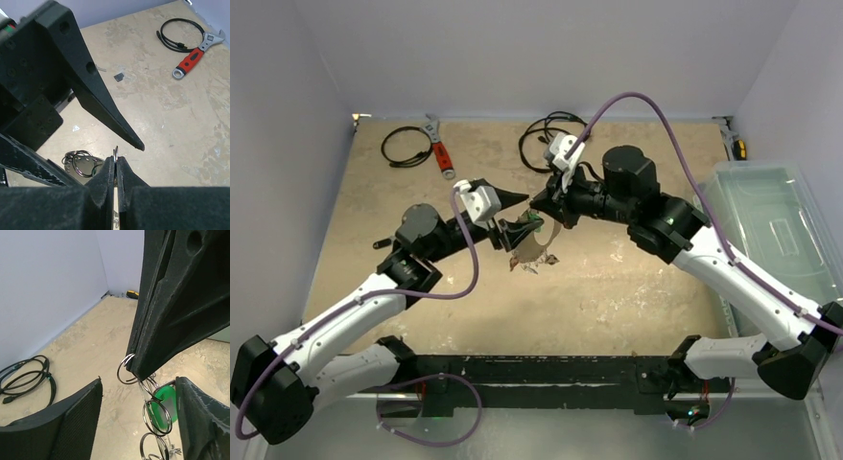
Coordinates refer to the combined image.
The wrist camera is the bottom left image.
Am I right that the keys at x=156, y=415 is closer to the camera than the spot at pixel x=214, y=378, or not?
yes
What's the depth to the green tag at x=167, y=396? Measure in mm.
137 millimeters
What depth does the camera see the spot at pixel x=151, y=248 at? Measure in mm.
106 millimeters
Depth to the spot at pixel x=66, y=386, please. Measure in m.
0.569 meters
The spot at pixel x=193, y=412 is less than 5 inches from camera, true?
yes
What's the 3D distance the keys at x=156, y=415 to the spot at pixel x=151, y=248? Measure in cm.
10.1 centimeters
